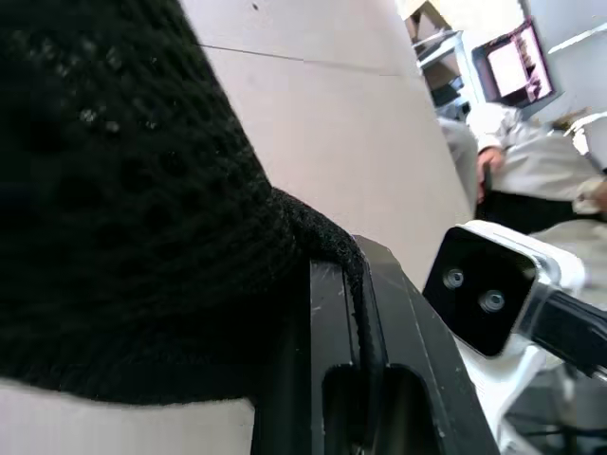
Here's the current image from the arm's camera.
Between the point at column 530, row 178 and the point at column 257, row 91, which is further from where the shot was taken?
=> point at column 530, row 178
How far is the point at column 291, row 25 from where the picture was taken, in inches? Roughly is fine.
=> 13
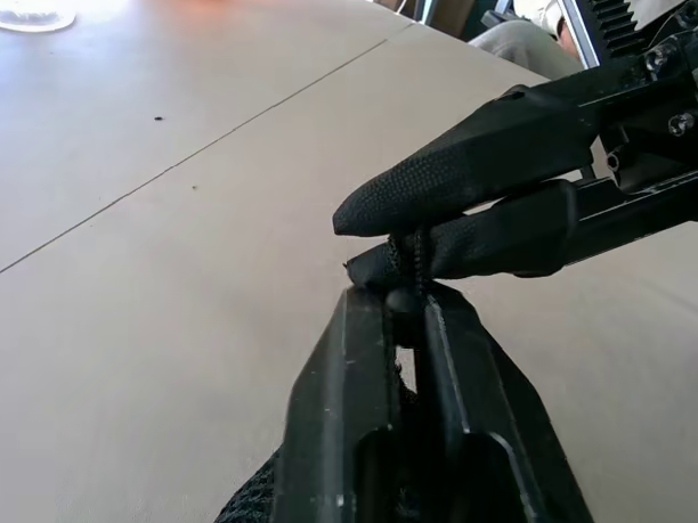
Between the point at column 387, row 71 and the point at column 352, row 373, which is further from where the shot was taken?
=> point at column 387, row 71
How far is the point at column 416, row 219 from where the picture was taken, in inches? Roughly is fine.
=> 3
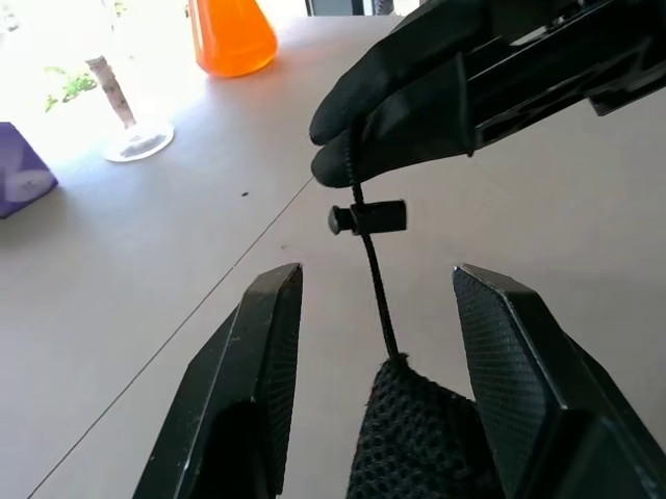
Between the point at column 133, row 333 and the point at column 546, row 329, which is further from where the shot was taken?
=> point at column 133, row 333
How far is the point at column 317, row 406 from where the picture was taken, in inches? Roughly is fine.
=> 7
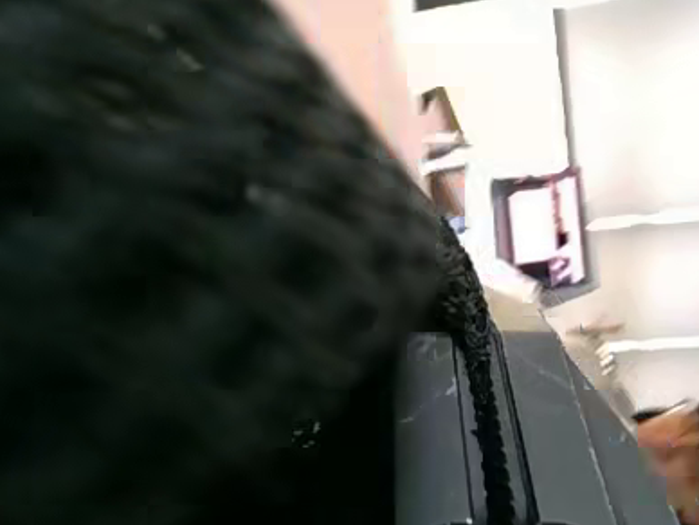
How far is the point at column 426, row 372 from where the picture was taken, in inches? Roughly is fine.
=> 3
